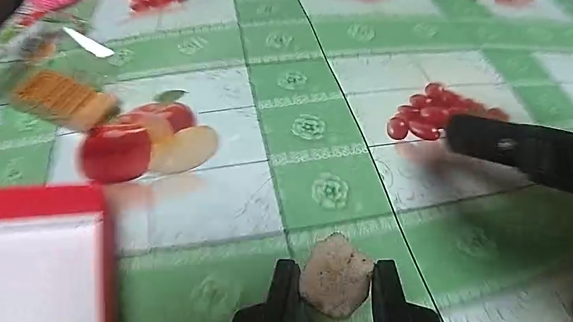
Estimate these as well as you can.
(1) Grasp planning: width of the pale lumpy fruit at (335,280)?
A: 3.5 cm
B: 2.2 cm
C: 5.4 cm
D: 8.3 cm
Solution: B: 2.2 cm
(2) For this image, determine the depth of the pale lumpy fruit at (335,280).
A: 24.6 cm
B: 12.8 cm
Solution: B: 12.8 cm
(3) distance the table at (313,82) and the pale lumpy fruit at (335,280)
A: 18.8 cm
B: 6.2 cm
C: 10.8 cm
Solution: A: 18.8 cm
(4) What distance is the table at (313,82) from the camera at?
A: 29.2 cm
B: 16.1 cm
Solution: A: 29.2 cm
